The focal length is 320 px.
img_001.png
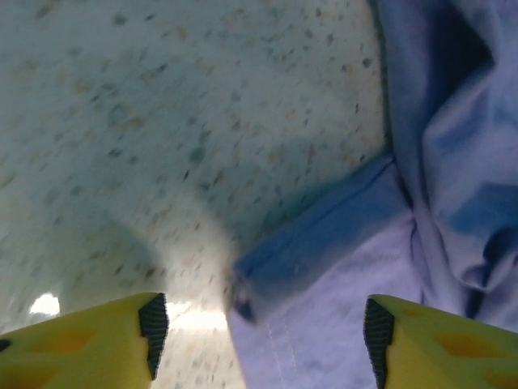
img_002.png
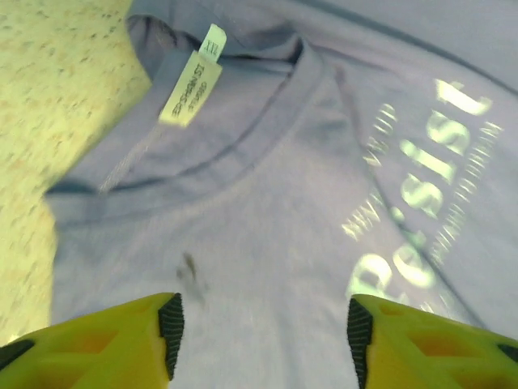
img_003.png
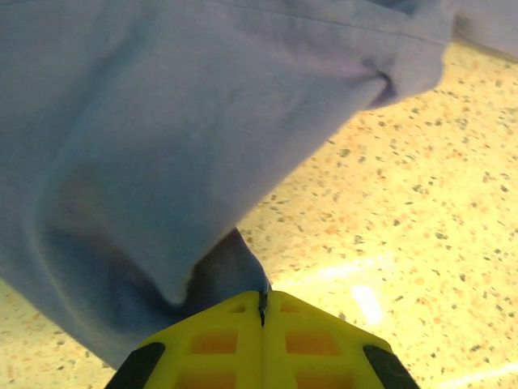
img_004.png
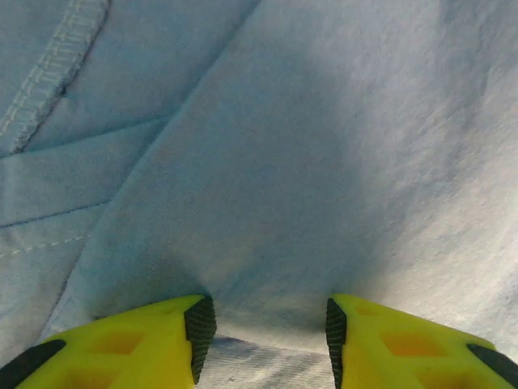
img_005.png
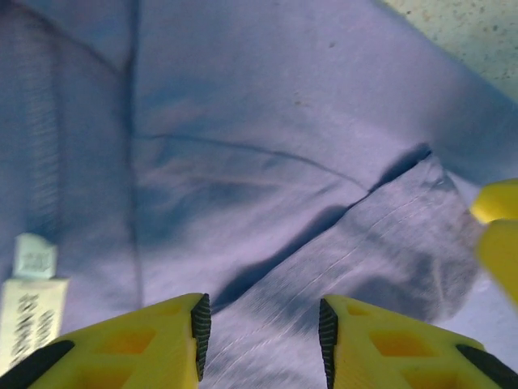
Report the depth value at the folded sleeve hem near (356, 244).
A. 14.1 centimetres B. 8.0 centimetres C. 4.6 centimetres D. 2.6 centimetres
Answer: A. 14.1 centimetres
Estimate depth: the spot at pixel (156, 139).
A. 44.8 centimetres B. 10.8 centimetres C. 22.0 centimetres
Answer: B. 10.8 centimetres
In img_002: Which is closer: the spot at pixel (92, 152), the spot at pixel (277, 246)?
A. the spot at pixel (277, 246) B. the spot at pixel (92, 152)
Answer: B. the spot at pixel (92, 152)
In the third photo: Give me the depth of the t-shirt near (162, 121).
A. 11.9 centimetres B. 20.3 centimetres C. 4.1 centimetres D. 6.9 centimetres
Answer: A. 11.9 centimetres
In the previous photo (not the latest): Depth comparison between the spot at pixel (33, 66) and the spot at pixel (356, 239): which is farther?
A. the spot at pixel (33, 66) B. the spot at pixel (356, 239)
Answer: B. the spot at pixel (356, 239)
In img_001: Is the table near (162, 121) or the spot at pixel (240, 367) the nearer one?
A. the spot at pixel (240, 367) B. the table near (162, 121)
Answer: B. the table near (162, 121)
